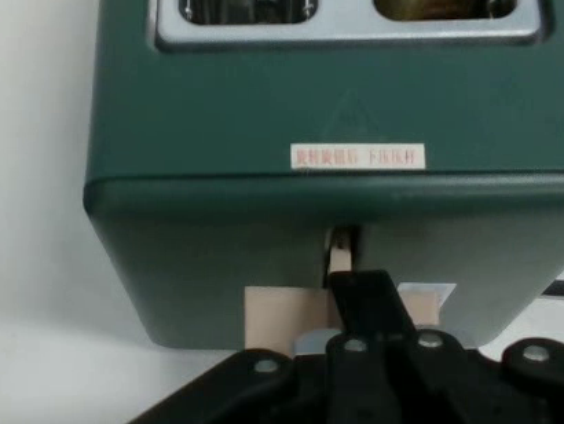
Question: Which has the lower depth value, the spot at (x=55, y=181) or the spot at (x=146, y=128)?
Answer: the spot at (x=146, y=128)

Question: What depth would a depth sensor at the camera report for the spot at (x=317, y=26), in centimeters?
Answer: approx. 20.3 cm

Question: Estimate the camera's range to the small pale label seen at (x=359, y=156). Give it in centimeters.
Answer: approx. 19.0 cm

Question: what is distance of the spot at (x=156, y=10) to the camera
Give it in centimeters.
Answer: approx. 20.5 cm

Question: What distance separates the small pale label seen at (x=359, y=156) from the spot at (x=87, y=19), in centimeters?
Answer: approx. 24.5 cm

Question: Distance between the spot at (x=55, y=181) and the spot at (x=384, y=285) please
Give it in centimeters.
Answer: approx. 21.6 cm

